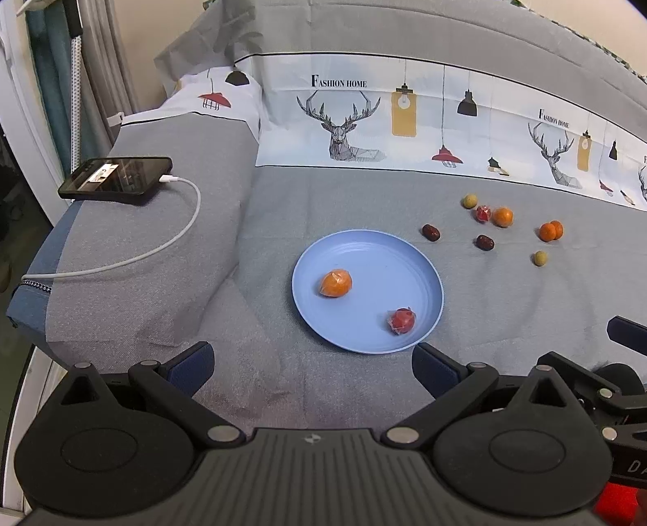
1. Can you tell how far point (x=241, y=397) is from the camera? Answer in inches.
About 10 in
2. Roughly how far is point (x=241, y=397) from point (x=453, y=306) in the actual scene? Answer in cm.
About 30 cm
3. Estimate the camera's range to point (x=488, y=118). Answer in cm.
About 63 cm
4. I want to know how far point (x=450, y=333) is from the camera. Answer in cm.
About 36 cm
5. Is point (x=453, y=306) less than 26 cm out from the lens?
No
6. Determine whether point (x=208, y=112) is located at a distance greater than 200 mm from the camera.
Yes
